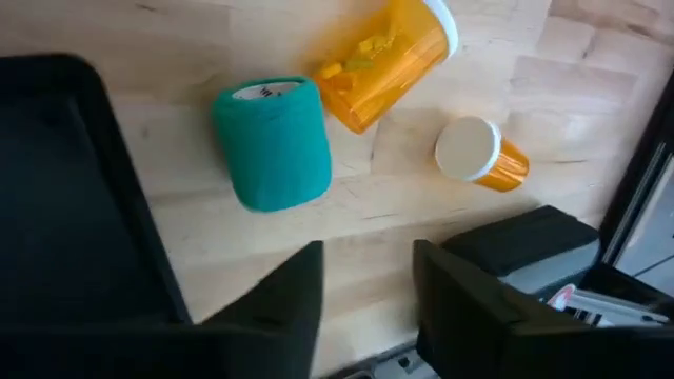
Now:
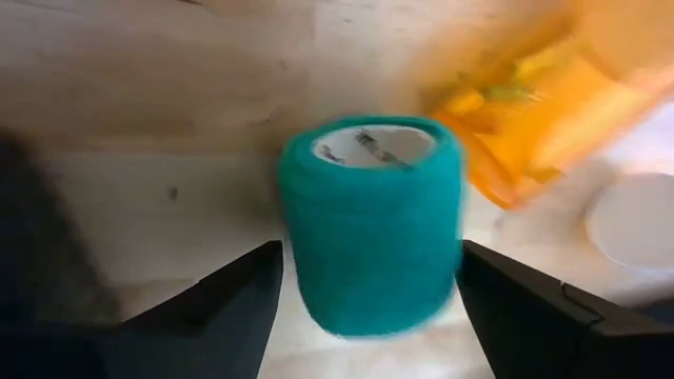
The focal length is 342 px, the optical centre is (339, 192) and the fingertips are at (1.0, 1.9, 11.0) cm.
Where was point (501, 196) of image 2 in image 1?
[354, 125]
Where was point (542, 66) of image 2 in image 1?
[373, 45]
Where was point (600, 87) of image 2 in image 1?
[401, 54]
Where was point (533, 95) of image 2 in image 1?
[367, 62]
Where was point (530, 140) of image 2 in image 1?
[365, 88]
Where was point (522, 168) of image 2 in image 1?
[362, 104]
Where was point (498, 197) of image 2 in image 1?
[353, 126]
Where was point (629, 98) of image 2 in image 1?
[412, 59]
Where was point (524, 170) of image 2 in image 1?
[363, 104]
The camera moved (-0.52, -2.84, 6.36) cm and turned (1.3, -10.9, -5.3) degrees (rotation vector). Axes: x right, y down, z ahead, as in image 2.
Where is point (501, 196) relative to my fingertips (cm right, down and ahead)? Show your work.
Match in image 1: (354, 125)
Lens distortion: small
With the camera's turn undone = (354, 125) rotated by (-1.3, 10.9, 5.3) degrees = (426, 136)
Shift in x = 426 - 501 = -75 px
Pixels from centre = 426 - 339 = 87 px
Depth = (focal length × move right - pixels from centre × move ahead) / shift = (342 × (-0.52) - 87 × 6.36) / (-75) = (-177.84 - 553.32) / (-75) = -731.16 / (-75) = 9.7 cm
Right of the camera = (x - centre x) × depth / focal length = (501 - 339) × 9.7 / 342 = 4.6 cm
Down from the camera = (y - centre y) × depth / focal length = (196 - 192) × 9.7 / 342 = 0.1 cm
Offset = (right, down, depth) - fingertips = (4.6, 0.1, 9.7) - (1.0, 1.9, 11.0) = (3.6, -1.8, -1.3) cm
Would the fingertips close on that exact spot? no
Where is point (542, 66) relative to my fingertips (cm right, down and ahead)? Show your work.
Match in image 1: (373, 45)
Lens distortion: small
With the camera's turn undone = (373, 45) rotated by (-1.3, 10.9, 5.3) degrees = (454, 55)
Shift in x = 454 - 542 = -88 px
Pixels from centre = 454 - 339 = 115 px
Depth = (focal length × move right - pixels from centre × move ahead) / shift = (342 × (-0.52) - 115 × 6.36) / (-88) = (-177.84 - 731.4) / (-88) = -909.24 / (-88) = 10.3 cm
Right of the camera = (x - centre x) × depth / focal length = (542 - 339) × 10.3 / 342 = 6.1 cm
Down from the camera = (y - centre y) × depth / focal length = (66 - 192) × 10.3 / 342 = -3.8 cm
Offset = (right, down, depth) - fingertips = (6.1, -3.8, 10.3) - (1.0, 1.9, 11.0) = (5.1, -5.7, -0.7) cm
Would the fingertips close on that exact spot? no
